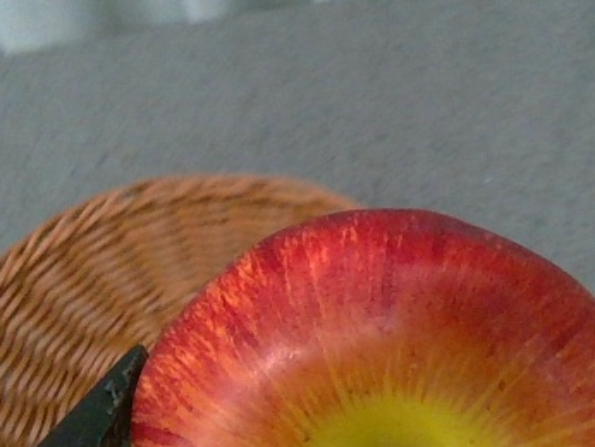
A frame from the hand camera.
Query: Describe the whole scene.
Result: A shiny red and yellow apple fills the lower right, close to the camera. Behind it is a brown woven wicker item, partly out of view on the left. The background is a blurry grey surface with something whitish at the top left.
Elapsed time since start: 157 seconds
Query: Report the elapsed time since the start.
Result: 157 seconds
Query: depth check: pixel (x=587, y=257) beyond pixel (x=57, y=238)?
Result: Yes.
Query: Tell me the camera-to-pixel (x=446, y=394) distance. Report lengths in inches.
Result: 2.9 in.
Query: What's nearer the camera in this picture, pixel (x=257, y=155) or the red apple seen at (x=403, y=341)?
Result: The red apple seen at (x=403, y=341).
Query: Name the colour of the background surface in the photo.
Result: Plain grey
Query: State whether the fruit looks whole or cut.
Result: The part of the fruit in view looks whole, with no cuts.
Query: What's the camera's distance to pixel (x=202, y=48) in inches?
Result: 19.2 in.
